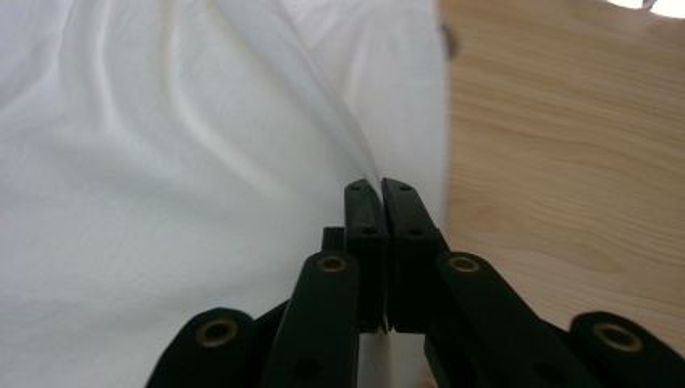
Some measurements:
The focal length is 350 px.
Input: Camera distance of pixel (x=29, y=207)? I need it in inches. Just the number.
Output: 6.3
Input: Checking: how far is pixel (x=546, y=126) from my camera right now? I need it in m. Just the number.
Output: 0.186
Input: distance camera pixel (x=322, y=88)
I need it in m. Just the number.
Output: 0.189
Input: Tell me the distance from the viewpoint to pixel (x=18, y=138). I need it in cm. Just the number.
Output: 17.8
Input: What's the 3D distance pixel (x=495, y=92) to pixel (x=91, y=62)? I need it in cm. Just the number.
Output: 23.0
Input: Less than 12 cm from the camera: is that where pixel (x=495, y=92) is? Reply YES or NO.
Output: NO
